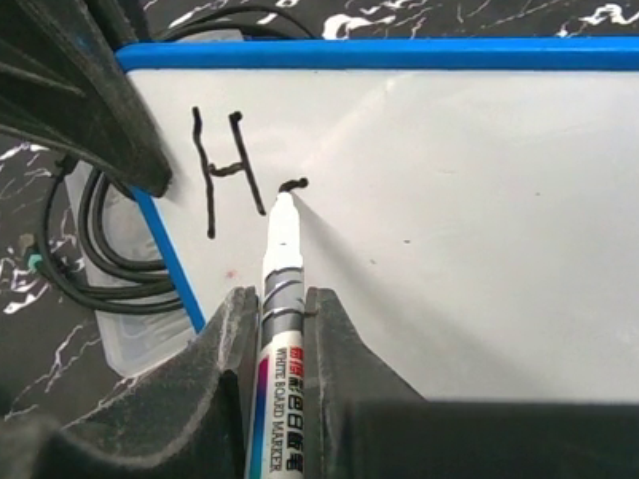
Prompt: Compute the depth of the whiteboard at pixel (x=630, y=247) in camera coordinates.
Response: 16.6 cm

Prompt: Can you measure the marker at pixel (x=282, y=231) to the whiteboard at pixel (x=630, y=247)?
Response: 8.4 cm

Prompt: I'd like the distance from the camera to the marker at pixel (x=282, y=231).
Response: 17.2 cm

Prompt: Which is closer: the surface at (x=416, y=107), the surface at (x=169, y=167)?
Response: The surface at (x=416, y=107)

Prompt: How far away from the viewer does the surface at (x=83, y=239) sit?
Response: 37.7 cm

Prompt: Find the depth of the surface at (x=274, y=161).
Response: 18.8 cm

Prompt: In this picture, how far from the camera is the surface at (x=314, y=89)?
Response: 16.8 cm

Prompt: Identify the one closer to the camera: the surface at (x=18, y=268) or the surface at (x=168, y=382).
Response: The surface at (x=168, y=382)

